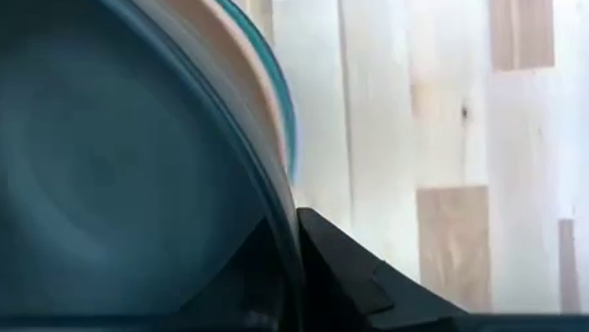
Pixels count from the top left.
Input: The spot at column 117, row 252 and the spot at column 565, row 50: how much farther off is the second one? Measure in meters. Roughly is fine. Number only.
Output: 0.15
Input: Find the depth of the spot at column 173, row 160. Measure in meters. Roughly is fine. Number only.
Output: 0.13
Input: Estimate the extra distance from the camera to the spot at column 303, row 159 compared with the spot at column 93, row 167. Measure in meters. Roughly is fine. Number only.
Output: 0.17
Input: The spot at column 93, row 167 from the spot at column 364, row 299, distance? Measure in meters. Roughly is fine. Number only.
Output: 0.10
